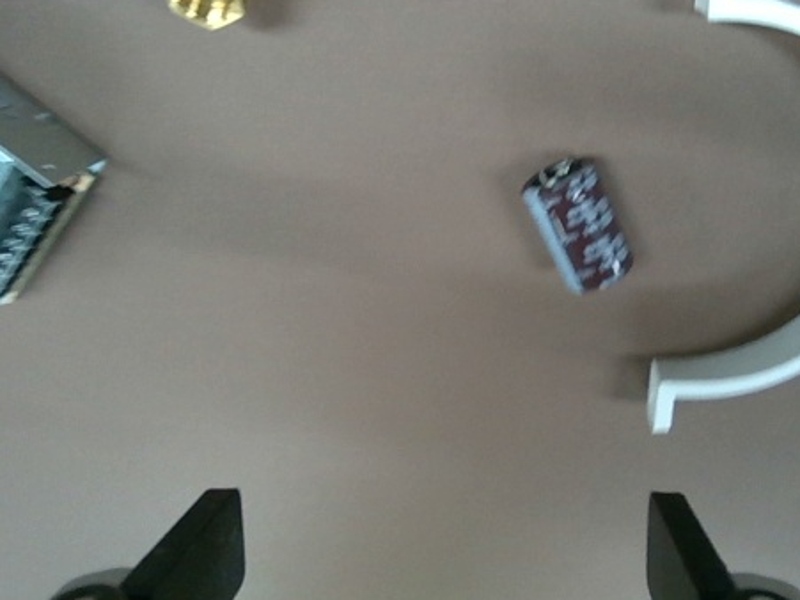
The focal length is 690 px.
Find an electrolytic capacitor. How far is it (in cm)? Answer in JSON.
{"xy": [566, 199], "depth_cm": 25.7}
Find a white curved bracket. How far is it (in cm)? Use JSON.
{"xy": [784, 354], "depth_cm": 29.0}
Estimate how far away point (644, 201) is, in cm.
28.5
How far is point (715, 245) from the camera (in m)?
0.292
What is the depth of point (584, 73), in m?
0.264
